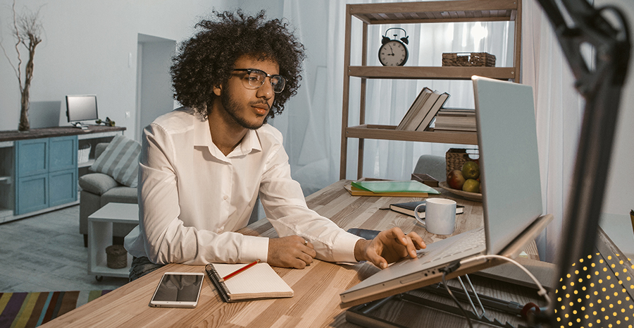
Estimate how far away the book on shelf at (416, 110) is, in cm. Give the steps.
Edge pixels: (429, 88), (400, 130)
True size parallel to the image plane ≈ 26.4 cm
Size in pixels = √((429 - 400)² + (130 - 88)²) = 51 px
Focal length ≈ 470 px
Depth = focal length × true size / size in pixels = 470 × 26.4 / 51 = 243.3 cm
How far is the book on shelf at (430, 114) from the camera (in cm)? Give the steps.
Edge pixels: (447, 92), (420, 131)
True size parallel to the image plane ≈ 24.0 cm
Size in pixels = √((447 - 420)² + (131 - 92)²) = 47 px
Depth = focal length × true size / size in pixels = 470 × 24.0 / 47 = 240.0 cm
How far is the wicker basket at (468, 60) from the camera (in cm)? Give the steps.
Edge pixels: (441, 59), (496, 59)
True size parallel to the image plane ≈ 28.0 cm
Size in pixels = 496 - 441 = 55 px
Depth = focal length × true size / size in pixels = 470 × 28.0 / 55 = 239.3 cm
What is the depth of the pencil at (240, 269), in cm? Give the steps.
Edge pixels: (219, 281), (260, 260)
True size parallel to the image plane ≈ 10.0 cm
Size in pixels = √((260 - 219)² + (281 - 260)²) = 46 px
Depth = focal length × true size / size in pixels = 470 × 10.0 / 46 = 102.2 cm
